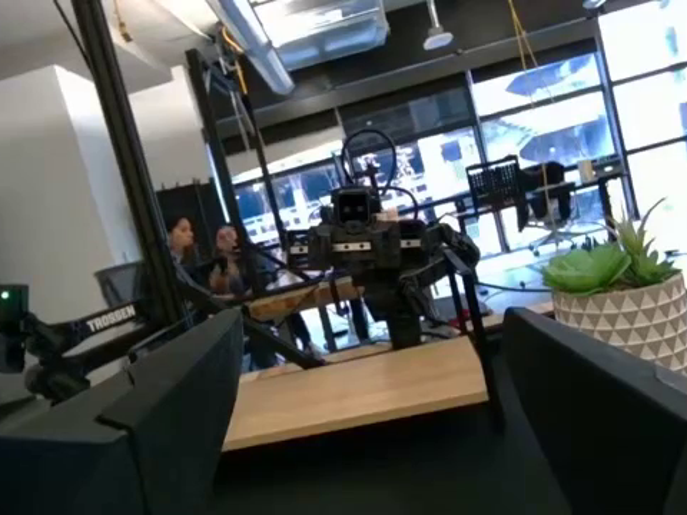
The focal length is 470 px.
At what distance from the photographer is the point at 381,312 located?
762 millimetres

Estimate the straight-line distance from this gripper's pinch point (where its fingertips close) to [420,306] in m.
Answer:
0.659

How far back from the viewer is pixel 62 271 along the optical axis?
111.50 inches

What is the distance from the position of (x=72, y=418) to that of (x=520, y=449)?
46.9 cm

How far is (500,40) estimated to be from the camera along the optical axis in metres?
3.118

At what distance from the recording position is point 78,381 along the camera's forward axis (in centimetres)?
81.2

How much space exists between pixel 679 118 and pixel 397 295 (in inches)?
142.04

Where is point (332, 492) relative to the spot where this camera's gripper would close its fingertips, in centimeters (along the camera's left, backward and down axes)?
(2.0, -34.9, 21.4)

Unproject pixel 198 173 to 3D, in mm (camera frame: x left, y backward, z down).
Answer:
(795, -2540, -458)

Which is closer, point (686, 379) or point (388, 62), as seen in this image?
point (686, 379)

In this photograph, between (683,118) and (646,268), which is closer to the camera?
(646,268)

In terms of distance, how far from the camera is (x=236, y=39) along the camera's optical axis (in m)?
2.282

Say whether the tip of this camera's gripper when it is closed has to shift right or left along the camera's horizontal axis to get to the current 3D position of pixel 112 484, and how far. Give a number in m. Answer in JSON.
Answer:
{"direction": "left", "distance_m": 0.037}

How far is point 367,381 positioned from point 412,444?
0.516 ft

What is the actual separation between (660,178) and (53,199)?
409.9 centimetres

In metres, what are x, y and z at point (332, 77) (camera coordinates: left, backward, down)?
(0.069, -3.002, -1.160)

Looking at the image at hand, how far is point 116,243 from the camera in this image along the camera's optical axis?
2899mm

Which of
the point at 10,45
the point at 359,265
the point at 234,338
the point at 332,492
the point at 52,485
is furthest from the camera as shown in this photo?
the point at 10,45

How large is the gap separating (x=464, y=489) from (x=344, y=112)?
2.859m

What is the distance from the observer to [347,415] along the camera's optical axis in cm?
56.5

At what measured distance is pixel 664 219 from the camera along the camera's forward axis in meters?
3.408

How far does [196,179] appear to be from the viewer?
253.8 centimetres

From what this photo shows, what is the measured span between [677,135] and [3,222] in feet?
14.884

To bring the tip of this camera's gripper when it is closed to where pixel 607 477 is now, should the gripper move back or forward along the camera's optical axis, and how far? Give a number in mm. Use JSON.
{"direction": "back", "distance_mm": 36}

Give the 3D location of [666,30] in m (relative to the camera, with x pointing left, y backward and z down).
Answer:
(-2.253, -3.226, -1.582)

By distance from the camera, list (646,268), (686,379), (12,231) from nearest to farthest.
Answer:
(686,379) → (646,268) → (12,231)

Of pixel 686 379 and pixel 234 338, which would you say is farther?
pixel 234 338
